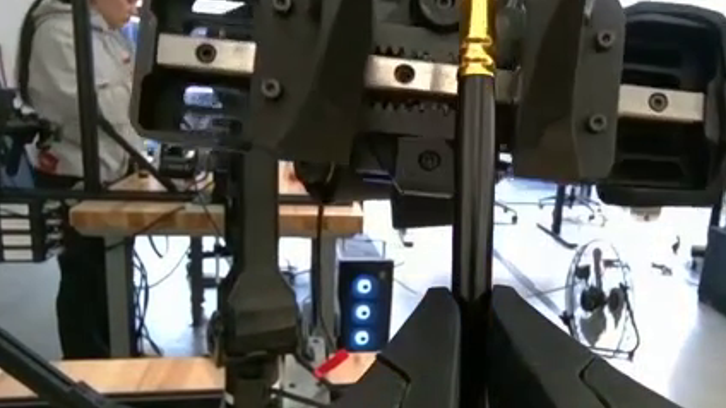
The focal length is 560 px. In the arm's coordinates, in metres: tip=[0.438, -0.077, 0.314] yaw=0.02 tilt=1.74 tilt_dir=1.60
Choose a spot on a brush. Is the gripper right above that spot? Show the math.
Brush: at (473, 175)
Where the gripper would land: (481, 316)
Gap right in the image ≈ -0.003 m
Gap up in the image ≈ 0.000 m
Image right, in the arm's axes = (cos(yaw), sin(yaw)) = (cos(0.02), sin(0.02)) = (1.000, 0.020)
Image up, in the arm's axes = (-sin(yaw), cos(yaw)) = (-0.020, 1.000)
Move = gap right × image right + gap up × image up = -0.003 × (1.000, 0.020) + 0.000 × (-0.020, 1.000) = (-0.003, 0.000) m
Goal = tip + move = (0.438, -0.077) + (-0.003, 0.000) = (0.435, -0.077) m
Length of the move = √((-0.003)² + 0.000²) = 0.003 m
Lined up (within 0.02 m)? 0.003 < 0.02, so yes
